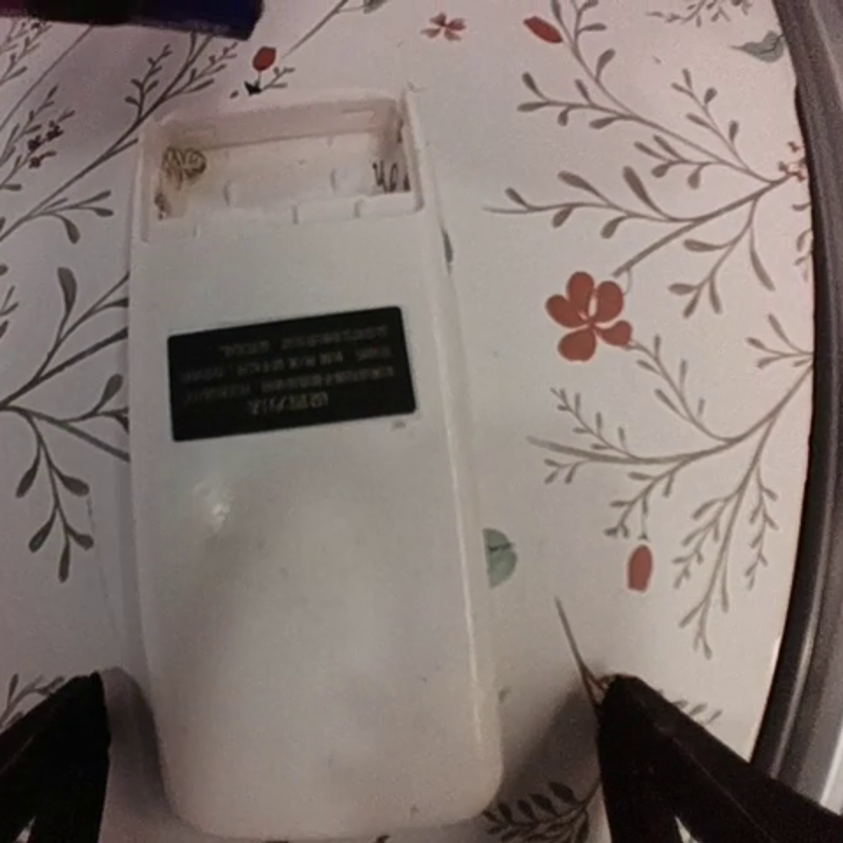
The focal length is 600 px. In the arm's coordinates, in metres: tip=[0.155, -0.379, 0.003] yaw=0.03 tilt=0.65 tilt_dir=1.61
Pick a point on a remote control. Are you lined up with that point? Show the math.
Remote control: pixel (304, 527)
Spot straight below the gripper: (354, 717)
Error right in the image ≈ -0.007 m
Error up in the image ≈ 0.032 m
Image right, in the arm's axes = (cos(yaw), sin(yaw)) = (cos(0.03), sin(0.03)) = (1.000, 0.030)
Image up, in the arm's axes = (-sin(yaw), cos(yaw)) = (-0.030, 1.000)
Move = error right × image right + error up × image up = -0.007 × (1.000, 0.030) + 0.032 × (-0.030, 1.000) = (-0.008, 0.032) m
Goal = tip + move = (0.155, -0.379) + (-0.008, 0.032) = (0.147, -0.347) m
Distance to move = √((-0.008)² + 0.032²) = 0.033 m
Lined up (within 0.02 m)? 0.033 ≥ 0.02, so no
